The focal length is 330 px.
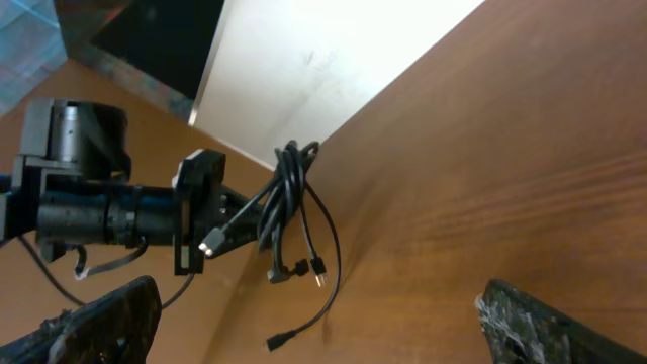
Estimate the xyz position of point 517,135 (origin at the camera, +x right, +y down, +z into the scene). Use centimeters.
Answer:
(18.4, -4.2, 30.5)

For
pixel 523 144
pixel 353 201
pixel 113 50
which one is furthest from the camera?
pixel 113 50

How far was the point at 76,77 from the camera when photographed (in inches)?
39.35

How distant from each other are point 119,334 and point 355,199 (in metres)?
0.480

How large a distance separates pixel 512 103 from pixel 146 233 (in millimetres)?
375

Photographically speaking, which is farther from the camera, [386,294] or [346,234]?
[346,234]

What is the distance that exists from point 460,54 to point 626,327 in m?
0.413

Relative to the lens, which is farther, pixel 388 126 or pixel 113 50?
pixel 113 50

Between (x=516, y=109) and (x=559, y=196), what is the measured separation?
0.120 meters

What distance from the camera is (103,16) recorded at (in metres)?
0.910

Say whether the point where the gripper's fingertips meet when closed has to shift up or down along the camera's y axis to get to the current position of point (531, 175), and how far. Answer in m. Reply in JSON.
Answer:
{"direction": "up", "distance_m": 0.039}

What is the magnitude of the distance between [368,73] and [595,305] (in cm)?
60.9

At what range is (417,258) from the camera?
339mm

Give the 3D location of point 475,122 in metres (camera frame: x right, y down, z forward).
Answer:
(0.175, -0.065, 0.370)

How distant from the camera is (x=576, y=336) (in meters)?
0.063

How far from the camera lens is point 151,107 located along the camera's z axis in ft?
3.460

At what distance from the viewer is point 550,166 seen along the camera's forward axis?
257 mm

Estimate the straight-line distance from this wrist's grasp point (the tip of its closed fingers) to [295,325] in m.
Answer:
0.450

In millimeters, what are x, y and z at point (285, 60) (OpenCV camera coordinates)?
(-81, -277, 753)

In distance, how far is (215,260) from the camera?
99.5cm

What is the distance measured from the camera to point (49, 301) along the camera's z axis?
0.788 m

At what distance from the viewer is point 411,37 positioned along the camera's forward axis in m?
0.612

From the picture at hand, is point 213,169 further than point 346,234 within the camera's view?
No

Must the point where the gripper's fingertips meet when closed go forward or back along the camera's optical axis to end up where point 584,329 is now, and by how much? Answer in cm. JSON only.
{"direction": "back", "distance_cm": 2.9}

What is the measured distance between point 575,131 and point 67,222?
0.415m

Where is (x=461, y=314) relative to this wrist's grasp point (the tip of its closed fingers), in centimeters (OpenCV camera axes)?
(11.2, 7.2, 16.5)

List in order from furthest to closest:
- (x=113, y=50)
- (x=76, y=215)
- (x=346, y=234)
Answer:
(x=113, y=50), (x=346, y=234), (x=76, y=215)
